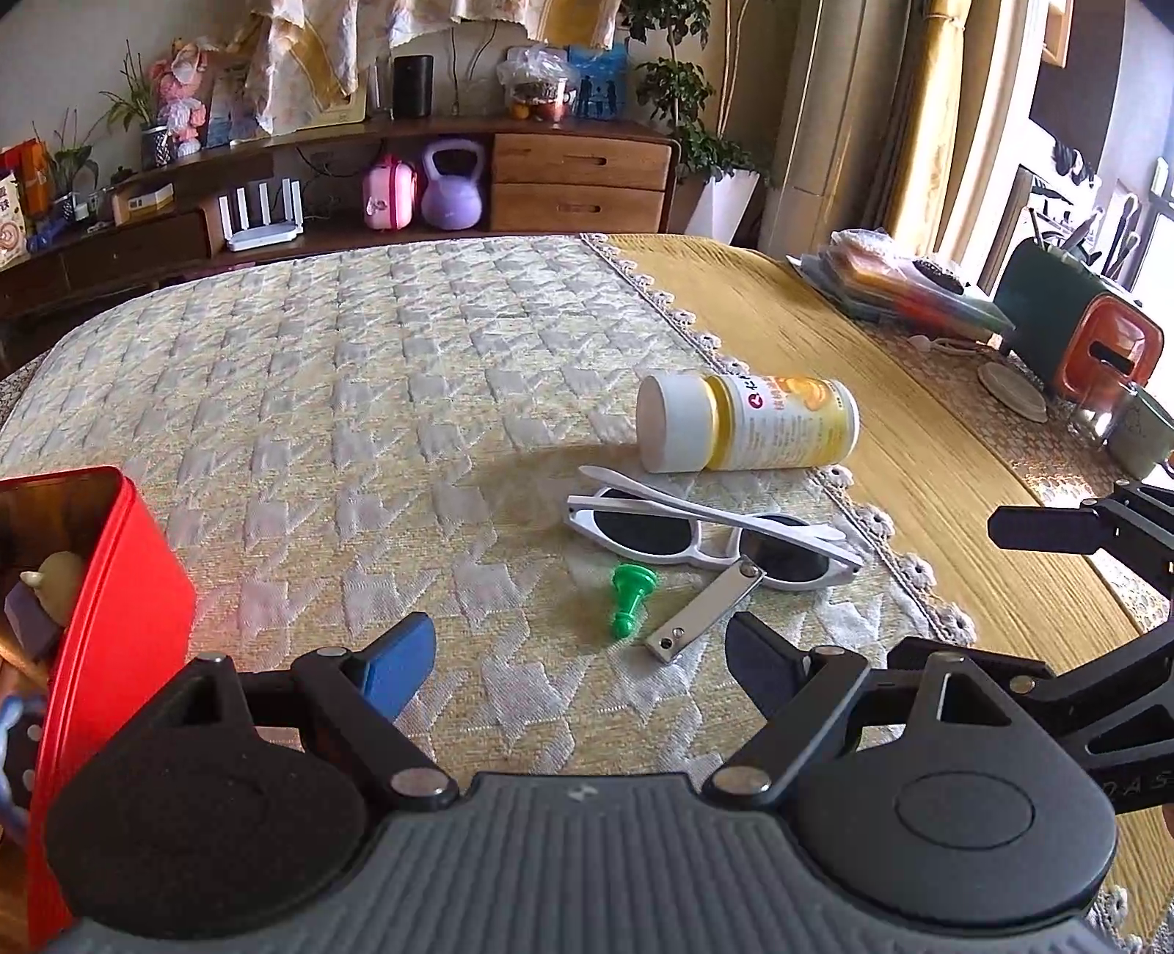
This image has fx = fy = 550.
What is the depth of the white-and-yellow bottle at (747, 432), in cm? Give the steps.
Physical span ≈ 4.3 cm
Opposite edges: (746, 470), (749, 376)
Apparent span = √((749 − 746)² + (470 − 376)²) = 94 px
Distance = focal length × physical span / apparent span = 550 × 4.3 / 94 = 25.2 cm
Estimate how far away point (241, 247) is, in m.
1.285
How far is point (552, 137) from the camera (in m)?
1.265
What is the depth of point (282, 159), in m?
1.269
